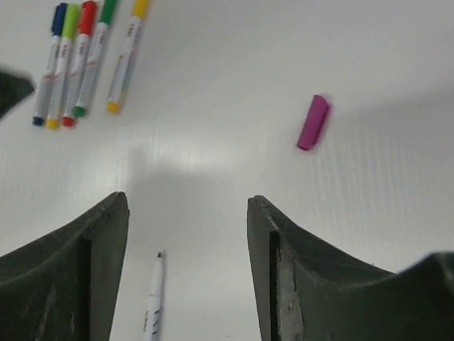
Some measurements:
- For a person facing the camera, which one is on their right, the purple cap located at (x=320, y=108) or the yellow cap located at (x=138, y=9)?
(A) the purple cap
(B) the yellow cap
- (B) the yellow cap
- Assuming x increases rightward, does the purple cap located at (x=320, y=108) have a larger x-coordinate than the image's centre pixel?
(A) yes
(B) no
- (A) yes
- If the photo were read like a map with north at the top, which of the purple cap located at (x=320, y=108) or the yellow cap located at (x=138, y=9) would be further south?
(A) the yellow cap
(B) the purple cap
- (B) the purple cap
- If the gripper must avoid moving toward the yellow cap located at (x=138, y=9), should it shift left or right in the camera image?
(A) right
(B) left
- (A) right
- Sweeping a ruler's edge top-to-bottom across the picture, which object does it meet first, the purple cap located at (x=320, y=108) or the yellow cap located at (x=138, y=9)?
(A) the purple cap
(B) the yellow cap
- (B) the yellow cap
